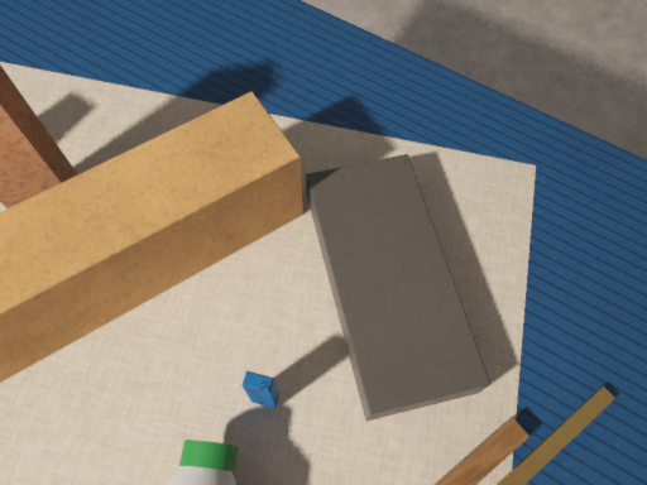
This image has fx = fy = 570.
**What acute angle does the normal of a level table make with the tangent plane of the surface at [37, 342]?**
0°

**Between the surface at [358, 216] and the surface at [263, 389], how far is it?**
13 cm

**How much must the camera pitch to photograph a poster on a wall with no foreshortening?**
65°

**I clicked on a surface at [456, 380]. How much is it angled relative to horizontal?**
0°

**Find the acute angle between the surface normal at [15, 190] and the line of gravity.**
90°

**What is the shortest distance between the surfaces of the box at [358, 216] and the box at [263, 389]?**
5 cm

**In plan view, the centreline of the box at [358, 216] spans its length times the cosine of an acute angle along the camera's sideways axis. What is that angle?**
76°

